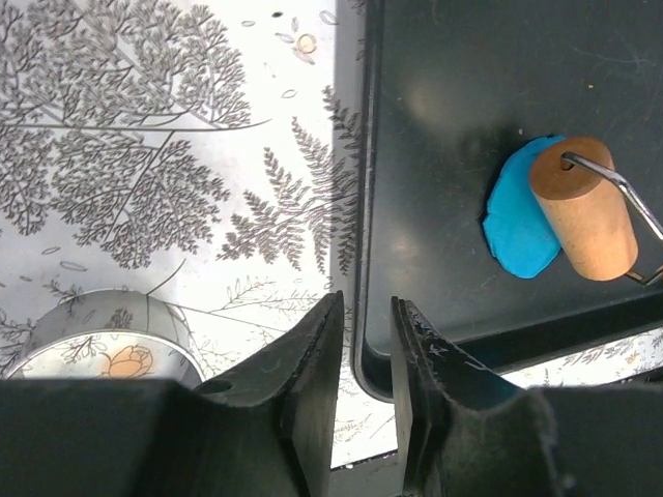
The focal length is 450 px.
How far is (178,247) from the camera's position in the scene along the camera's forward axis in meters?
0.199

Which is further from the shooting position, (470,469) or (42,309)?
(42,309)

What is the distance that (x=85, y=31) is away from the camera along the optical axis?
0.530 feet

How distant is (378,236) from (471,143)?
0.232ft

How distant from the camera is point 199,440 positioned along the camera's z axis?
3.8 centimetres

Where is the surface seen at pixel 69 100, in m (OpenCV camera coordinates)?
(-0.093, -0.053, 0.167)

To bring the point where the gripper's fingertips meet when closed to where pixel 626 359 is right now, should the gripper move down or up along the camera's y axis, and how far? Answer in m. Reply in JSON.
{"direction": "down", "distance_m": 0.079}

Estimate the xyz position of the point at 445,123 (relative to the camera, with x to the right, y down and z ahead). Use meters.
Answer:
(0.059, -0.064, 0.223)

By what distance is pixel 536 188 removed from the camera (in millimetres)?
222

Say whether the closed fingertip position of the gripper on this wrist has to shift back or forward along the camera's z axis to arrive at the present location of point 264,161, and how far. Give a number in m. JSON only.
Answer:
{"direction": "forward", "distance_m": 0.050}

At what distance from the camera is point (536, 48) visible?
0.226 metres

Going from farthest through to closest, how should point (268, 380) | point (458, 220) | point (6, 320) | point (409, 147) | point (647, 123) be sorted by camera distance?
point (647, 123) → point (458, 220) → point (409, 147) → point (6, 320) → point (268, 380)

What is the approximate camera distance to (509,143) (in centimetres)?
24.1

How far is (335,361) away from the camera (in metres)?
0.121

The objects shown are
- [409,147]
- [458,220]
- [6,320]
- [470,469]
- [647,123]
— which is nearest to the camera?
[470,469]

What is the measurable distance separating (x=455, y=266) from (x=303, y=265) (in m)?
0.094

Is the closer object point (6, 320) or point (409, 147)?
point (6, 320)

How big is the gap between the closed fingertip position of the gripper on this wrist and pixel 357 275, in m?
0.071

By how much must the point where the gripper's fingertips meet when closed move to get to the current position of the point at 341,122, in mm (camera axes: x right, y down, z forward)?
(-7, -78, 55)

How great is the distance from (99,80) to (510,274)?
0.240m

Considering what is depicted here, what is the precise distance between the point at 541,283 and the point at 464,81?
0.151 metres

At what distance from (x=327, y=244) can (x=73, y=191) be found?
10.9cm

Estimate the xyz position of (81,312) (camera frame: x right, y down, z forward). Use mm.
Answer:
(-98, 25, 185)

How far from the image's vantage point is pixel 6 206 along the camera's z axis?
6.77 inches

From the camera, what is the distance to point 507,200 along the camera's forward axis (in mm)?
247

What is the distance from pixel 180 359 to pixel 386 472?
6.77 inches

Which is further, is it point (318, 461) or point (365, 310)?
point (365, 310)
